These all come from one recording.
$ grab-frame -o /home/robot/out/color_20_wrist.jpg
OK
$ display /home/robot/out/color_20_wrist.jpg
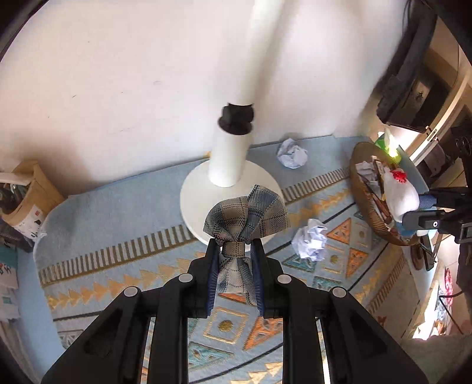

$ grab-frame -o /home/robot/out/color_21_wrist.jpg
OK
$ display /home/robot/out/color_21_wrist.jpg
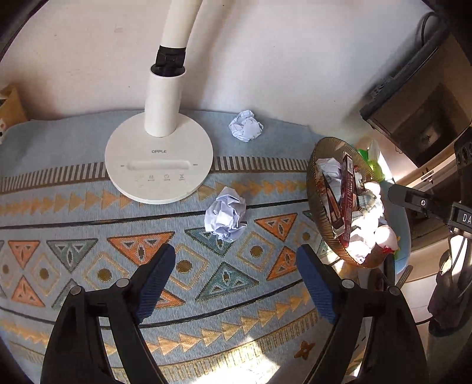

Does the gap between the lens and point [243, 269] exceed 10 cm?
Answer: Yes.
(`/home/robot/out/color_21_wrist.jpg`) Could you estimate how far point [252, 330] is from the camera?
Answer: 19.2 cm.
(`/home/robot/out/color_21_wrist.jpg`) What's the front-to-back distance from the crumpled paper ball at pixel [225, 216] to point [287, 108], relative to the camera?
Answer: 11.4 cm.
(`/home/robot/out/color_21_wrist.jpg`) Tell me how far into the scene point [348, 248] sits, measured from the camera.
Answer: 24.1 cm.
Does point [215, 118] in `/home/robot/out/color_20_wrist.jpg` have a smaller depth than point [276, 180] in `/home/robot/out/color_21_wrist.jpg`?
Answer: Yes.
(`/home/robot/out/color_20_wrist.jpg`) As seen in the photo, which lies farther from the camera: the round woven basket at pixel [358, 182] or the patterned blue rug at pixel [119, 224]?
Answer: The round woven basket.
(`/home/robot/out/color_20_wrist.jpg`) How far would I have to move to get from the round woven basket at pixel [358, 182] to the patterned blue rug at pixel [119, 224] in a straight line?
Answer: 44.3 cm.
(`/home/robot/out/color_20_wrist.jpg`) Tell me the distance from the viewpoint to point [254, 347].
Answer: 18.9 cm.
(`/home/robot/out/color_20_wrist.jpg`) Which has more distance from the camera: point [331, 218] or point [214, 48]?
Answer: Point [331, 218].
